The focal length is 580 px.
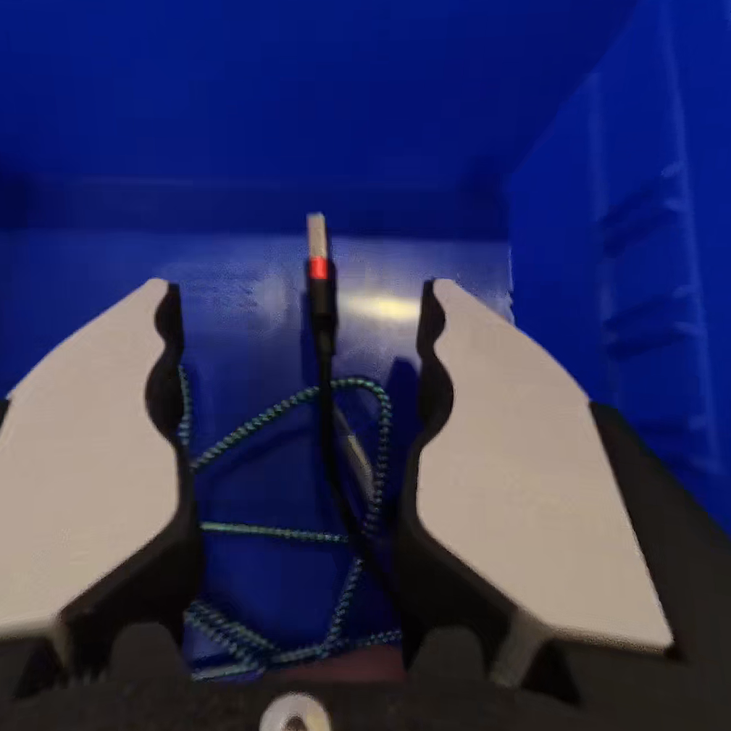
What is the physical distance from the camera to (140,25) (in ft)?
0.406

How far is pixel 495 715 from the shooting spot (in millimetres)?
54

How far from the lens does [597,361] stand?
14.0cm

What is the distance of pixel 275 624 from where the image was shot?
16.7 cm

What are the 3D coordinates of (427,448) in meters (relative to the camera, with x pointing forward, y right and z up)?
(0.084, 0.008, -0.011)

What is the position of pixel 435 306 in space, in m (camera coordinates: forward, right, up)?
(0.120, 0.013, 0.012)

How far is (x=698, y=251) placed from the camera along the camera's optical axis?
0.108 m

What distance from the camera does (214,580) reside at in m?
0.168

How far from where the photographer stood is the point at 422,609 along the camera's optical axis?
0.078 m

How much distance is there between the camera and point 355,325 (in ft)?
0.599

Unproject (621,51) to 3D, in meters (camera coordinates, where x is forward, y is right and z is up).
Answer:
(0.131, 0.055, 0.069)

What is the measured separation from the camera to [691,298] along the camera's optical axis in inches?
4.33

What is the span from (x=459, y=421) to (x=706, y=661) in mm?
39
